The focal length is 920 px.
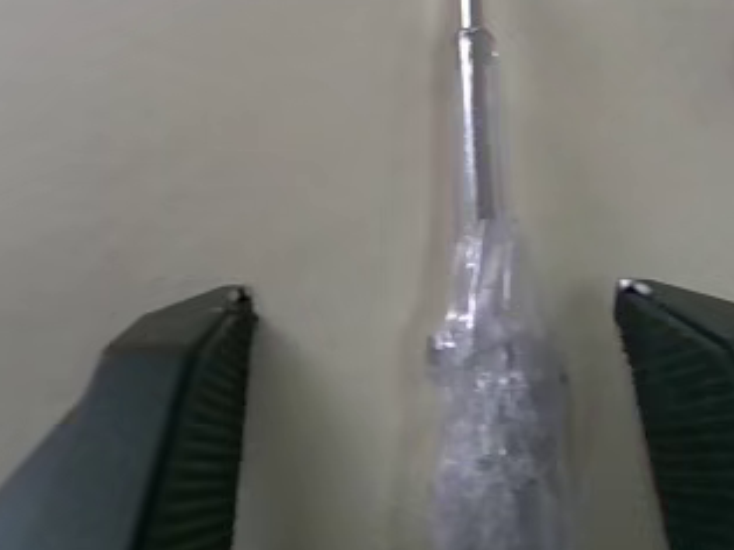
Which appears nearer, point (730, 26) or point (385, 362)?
point (385, 362)

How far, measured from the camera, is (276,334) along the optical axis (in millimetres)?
102

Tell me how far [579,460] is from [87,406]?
53mm

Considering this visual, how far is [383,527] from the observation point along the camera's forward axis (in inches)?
3.74

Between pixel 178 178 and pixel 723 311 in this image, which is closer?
pixel 723 311

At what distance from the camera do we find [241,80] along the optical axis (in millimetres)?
113

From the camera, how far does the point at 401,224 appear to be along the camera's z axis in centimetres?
10.7

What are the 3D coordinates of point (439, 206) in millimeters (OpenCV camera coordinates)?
(9, -8, 108)

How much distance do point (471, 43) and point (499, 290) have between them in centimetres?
3.2

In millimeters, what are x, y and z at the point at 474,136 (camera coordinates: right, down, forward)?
(13, -17, 109)

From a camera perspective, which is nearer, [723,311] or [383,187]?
[723,311]

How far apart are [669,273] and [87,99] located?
7.3 cm

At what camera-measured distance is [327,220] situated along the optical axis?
107 mm

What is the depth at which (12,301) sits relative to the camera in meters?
0.101

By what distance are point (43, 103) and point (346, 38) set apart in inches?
1.52

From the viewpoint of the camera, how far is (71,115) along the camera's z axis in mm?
109

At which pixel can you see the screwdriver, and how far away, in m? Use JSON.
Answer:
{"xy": [488, 460], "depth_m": 0.097}

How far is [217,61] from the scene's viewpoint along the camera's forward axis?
113 millimetres
